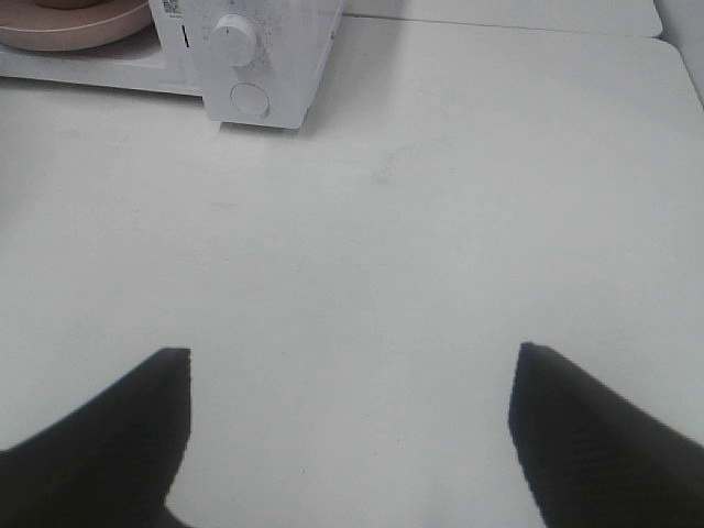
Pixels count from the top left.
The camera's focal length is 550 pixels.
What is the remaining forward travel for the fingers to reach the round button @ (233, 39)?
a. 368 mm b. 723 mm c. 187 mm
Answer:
a
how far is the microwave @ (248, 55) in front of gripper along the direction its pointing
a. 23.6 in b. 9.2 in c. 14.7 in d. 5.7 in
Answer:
c
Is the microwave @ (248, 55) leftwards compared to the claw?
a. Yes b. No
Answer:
a
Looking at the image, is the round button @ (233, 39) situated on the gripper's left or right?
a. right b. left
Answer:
b
